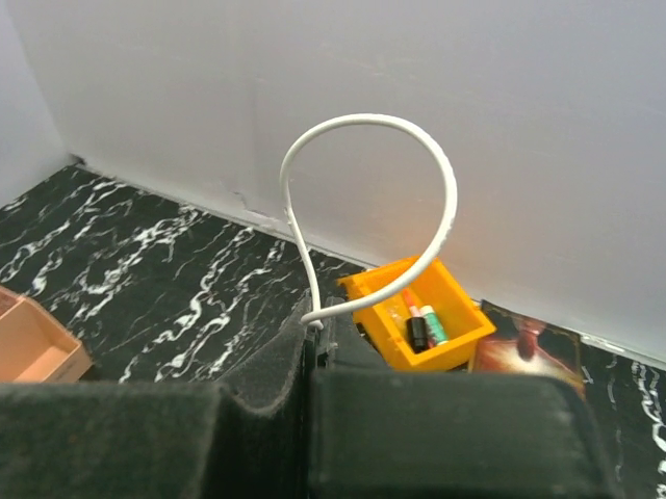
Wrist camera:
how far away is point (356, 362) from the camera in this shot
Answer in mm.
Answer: About 88mm.
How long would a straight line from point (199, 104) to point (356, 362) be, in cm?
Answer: It's about 65.1cm.
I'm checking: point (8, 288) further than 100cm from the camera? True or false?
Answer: false
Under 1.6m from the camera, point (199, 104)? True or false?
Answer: true
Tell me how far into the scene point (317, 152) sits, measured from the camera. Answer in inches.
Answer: 25.0in from the camera.
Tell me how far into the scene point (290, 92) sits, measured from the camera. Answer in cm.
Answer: It's roughly 59.2cm from the lens.
